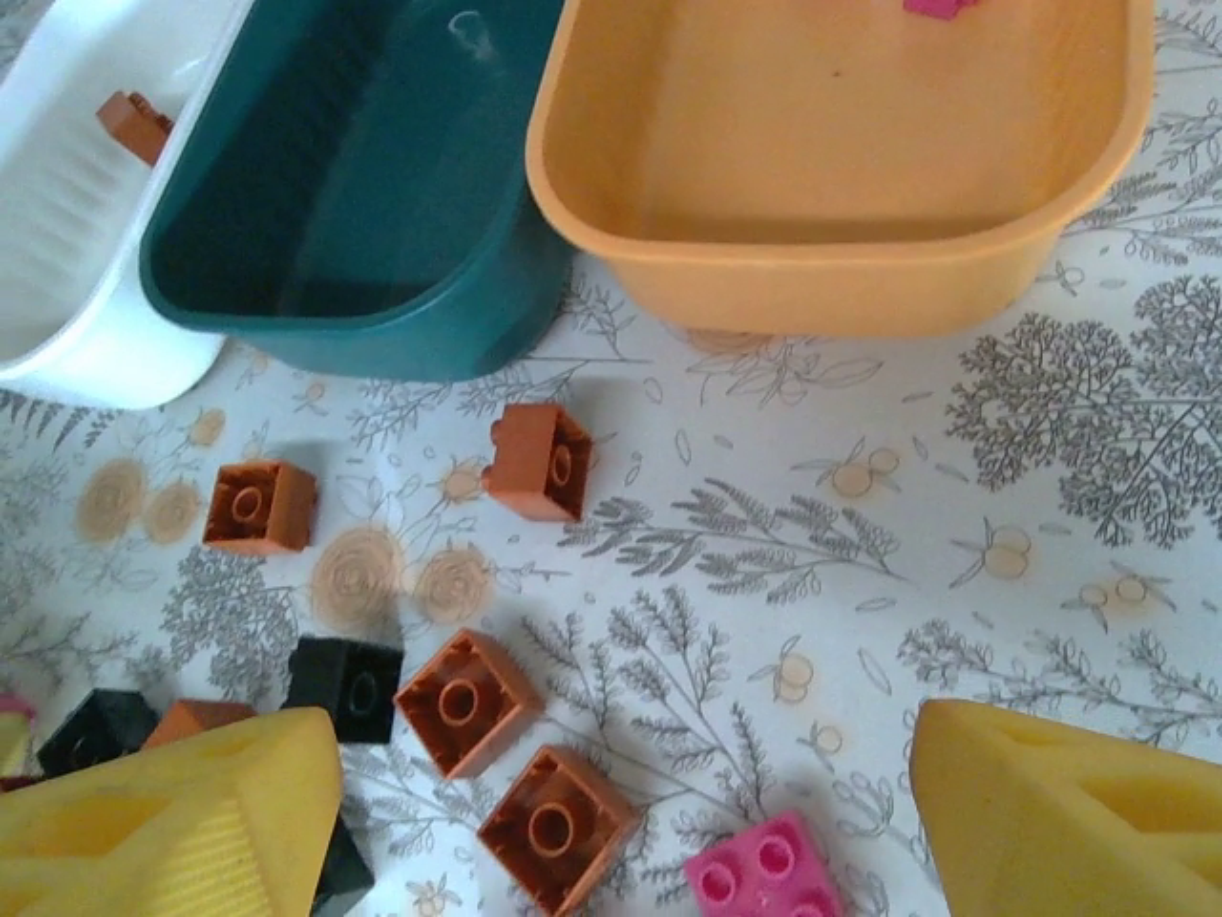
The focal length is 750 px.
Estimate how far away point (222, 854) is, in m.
0.068
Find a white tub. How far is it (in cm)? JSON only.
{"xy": [83, 339], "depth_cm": 27.8}
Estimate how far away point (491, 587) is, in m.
0.257
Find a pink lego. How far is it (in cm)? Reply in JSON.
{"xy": [766, 870], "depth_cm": 17.9}
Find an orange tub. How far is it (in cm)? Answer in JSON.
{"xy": [783, 167], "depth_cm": 27.2}
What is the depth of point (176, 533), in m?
0.314
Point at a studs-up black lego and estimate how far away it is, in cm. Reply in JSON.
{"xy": [111, 725], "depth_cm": 26.0}
